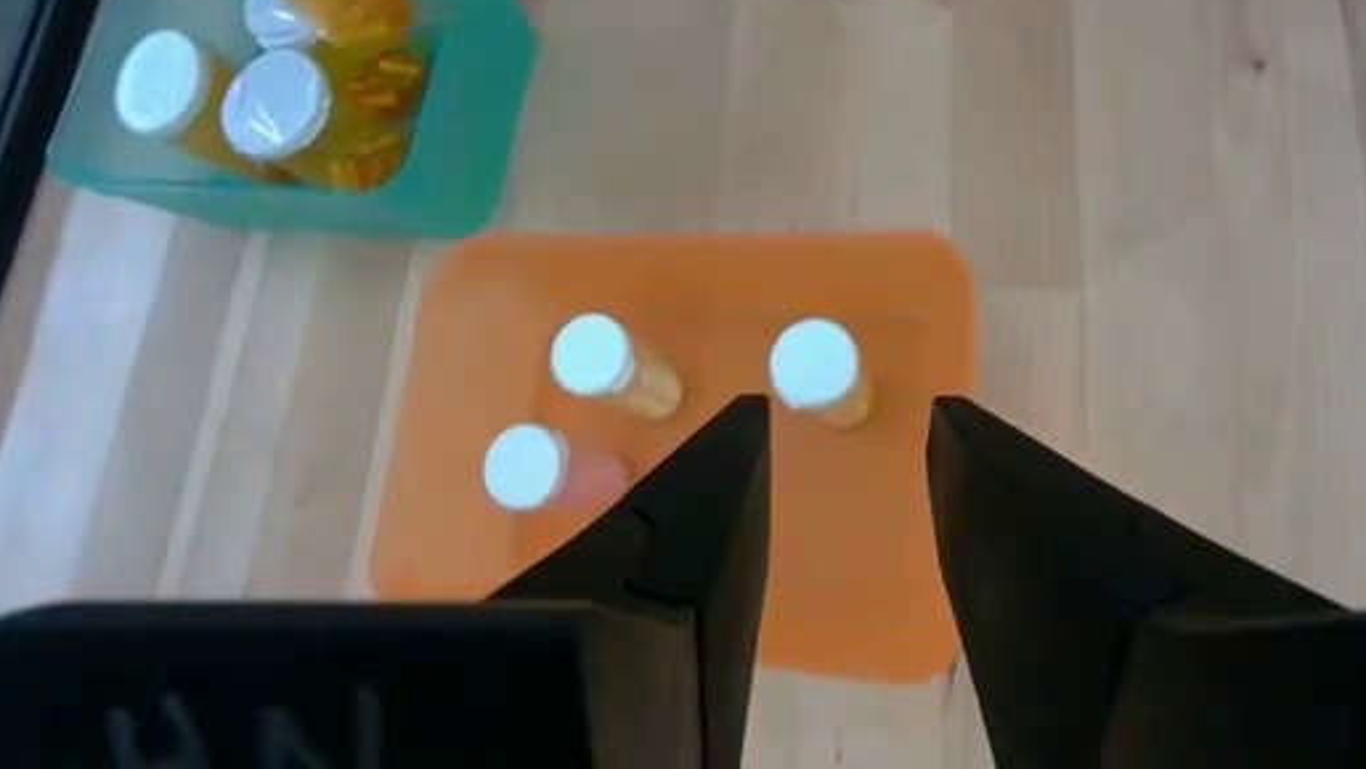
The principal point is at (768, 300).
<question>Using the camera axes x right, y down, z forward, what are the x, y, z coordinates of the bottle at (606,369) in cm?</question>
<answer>(-5.2, 2.2, 27.4)</answer>
